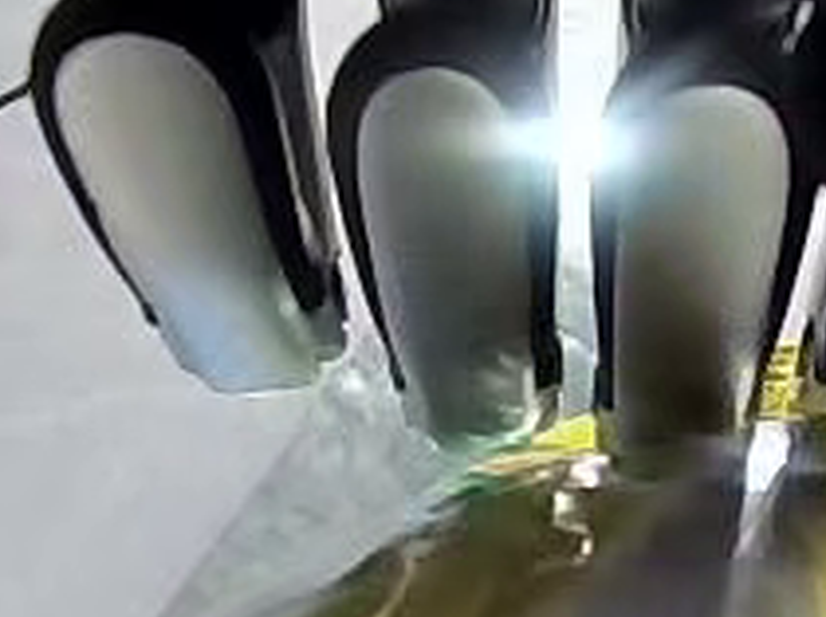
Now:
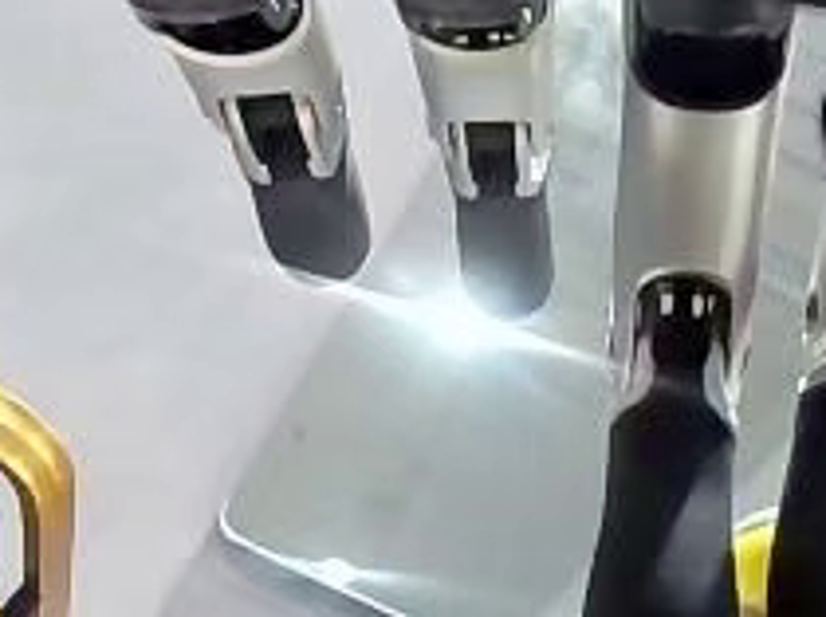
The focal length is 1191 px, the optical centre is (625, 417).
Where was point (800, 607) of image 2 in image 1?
moved
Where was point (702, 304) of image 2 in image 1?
moved
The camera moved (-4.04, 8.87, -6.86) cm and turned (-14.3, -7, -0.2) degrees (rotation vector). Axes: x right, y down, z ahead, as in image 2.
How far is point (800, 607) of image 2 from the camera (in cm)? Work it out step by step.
Match in image 1: it moved, so can't triangulate
Depth by eye ≈ 12.9 cm
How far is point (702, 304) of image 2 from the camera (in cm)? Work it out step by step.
Match in image 1: it moved, so can't triangulate
Depth by eye ≈ 13.2 cm
